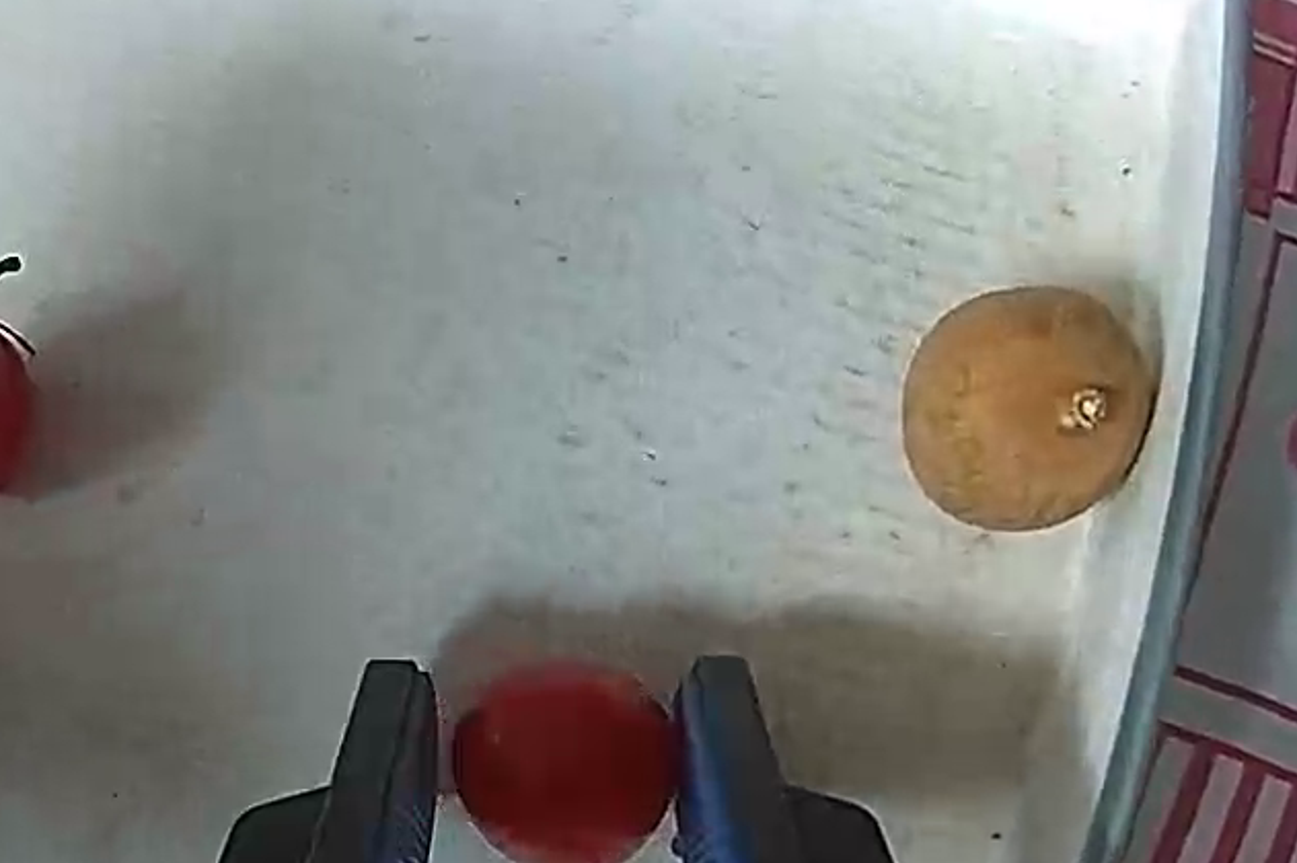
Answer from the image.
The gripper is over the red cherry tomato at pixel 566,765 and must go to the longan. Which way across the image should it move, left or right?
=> right
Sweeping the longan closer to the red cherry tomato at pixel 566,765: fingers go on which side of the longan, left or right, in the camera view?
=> right
